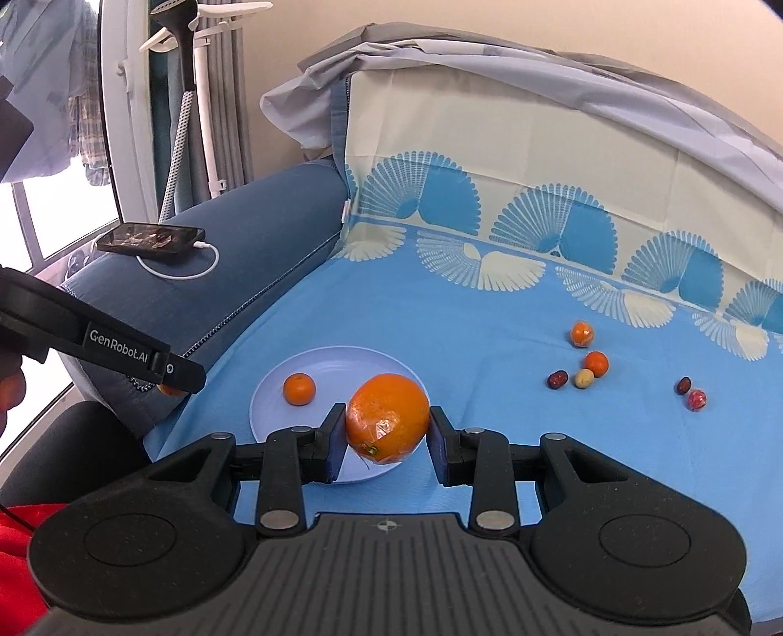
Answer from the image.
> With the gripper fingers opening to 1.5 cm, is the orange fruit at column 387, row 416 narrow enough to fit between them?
no
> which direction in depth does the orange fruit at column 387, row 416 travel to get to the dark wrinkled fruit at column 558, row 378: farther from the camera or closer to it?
farther
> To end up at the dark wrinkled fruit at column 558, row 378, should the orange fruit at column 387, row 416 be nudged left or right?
right
